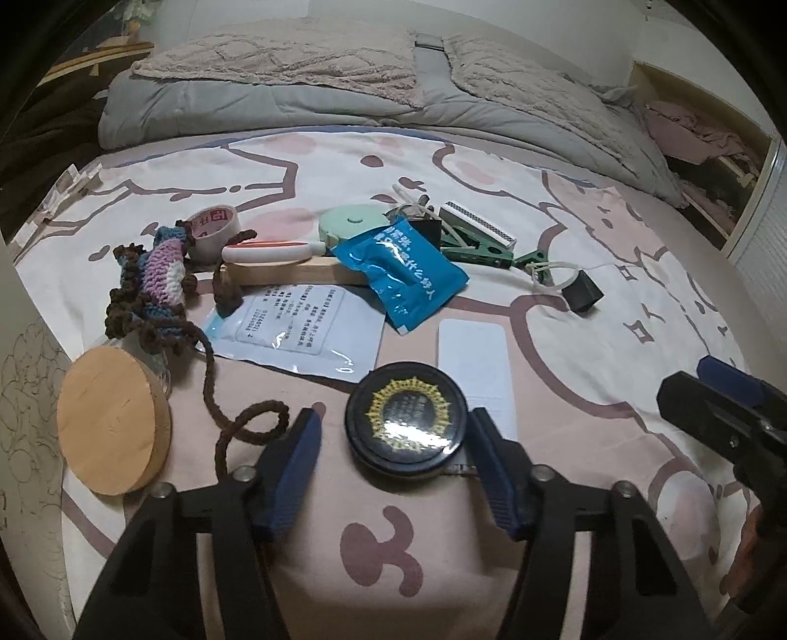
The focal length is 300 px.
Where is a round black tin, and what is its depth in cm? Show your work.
Pixel: (406, 416)
Edges: (345, 411), (465, 426)
Size in pixels = √((465 − 345)² + (426 − 411)²) = 121 px
True size ≈ 4.6 cm
Depth = focal length × true size ÷ size in pixels = 300 × 4.6 ÷ 121 = 11.4 cm
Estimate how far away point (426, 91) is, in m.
0.52
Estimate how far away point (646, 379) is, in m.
0.16
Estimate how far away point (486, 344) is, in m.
0.16
